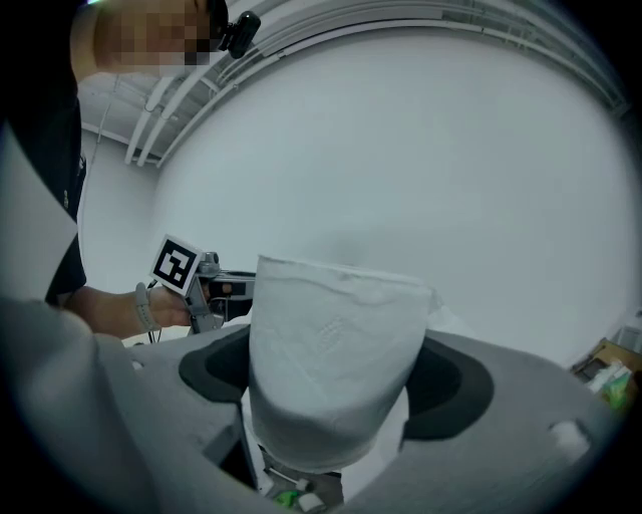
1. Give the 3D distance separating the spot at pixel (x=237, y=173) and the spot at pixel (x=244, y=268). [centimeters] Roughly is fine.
About 45 cm, straight-line.
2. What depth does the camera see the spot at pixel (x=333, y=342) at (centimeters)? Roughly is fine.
Approximately 7 cm.
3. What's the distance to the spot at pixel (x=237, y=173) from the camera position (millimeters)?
Estimated at 602 mm.
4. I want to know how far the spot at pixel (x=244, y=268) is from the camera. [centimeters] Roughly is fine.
53 cm from the camera.
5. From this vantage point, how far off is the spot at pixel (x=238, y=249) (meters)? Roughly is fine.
Roughly 0.55 m from the viewpoint.
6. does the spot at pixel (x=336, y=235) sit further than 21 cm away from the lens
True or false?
true
